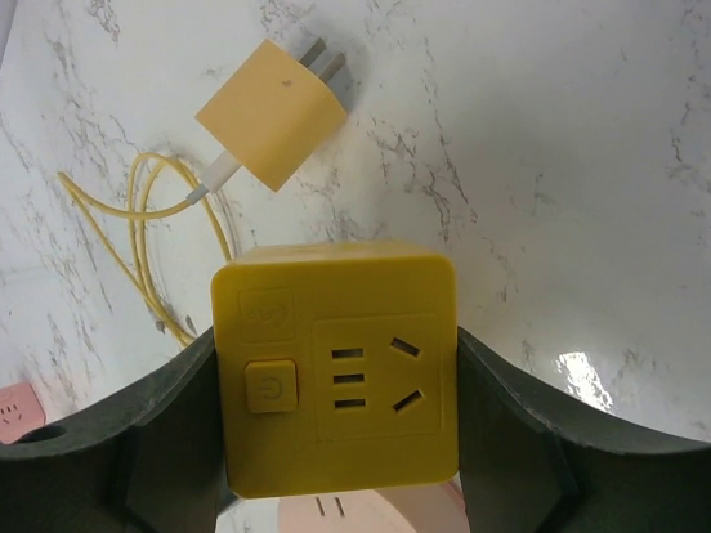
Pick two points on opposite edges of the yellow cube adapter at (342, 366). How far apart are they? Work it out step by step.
Physical span ≈ 5.6 cm
Endpoints: (218, 375), (455, 358)
Apparent span = sqrt((455 - 218)^2 + (375 - 358)^2) = 238 px
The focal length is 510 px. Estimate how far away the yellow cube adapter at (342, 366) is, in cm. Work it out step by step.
Distance = focal length * physical span / apparent span = 510 * 5.6 / 238 = 12.0 cm
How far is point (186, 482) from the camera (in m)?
0.094
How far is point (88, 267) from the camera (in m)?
0.413
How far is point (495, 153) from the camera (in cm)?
16.3
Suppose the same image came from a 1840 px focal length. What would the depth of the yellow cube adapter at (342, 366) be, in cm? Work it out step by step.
Distance = focal length * physical span / apparent span = 1840 * 5.6 / 238 = 43.3 cm
